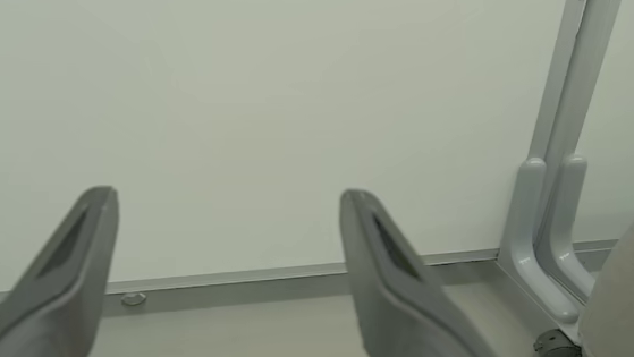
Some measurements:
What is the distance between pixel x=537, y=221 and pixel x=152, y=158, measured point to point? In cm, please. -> 57.1 cm
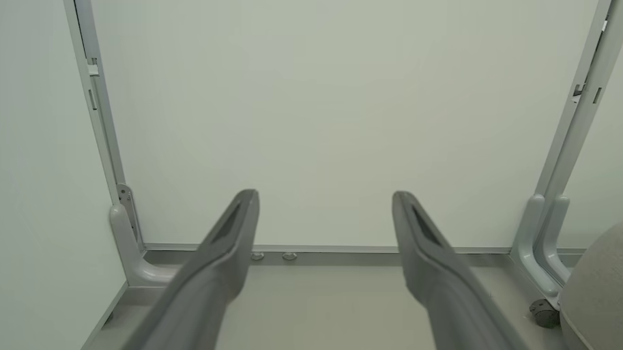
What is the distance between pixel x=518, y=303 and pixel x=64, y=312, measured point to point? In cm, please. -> 89.6 cm
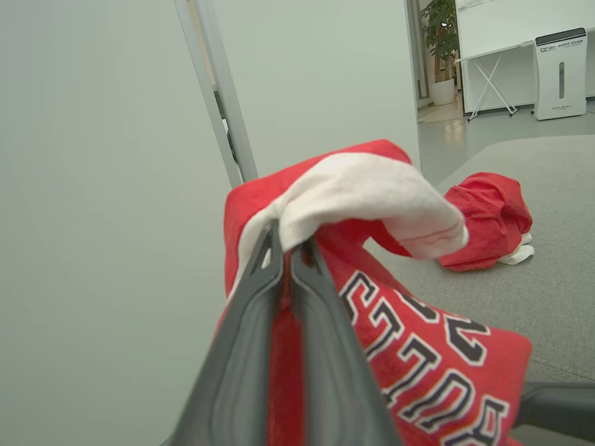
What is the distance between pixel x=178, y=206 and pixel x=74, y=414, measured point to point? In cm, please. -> 40.1 cm
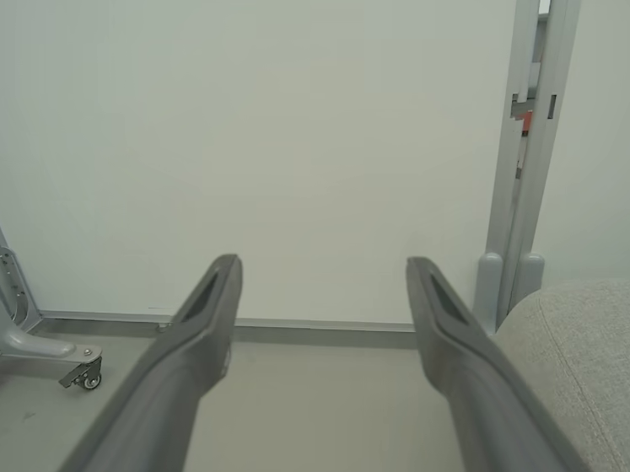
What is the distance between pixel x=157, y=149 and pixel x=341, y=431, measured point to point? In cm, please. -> 55.5 cm
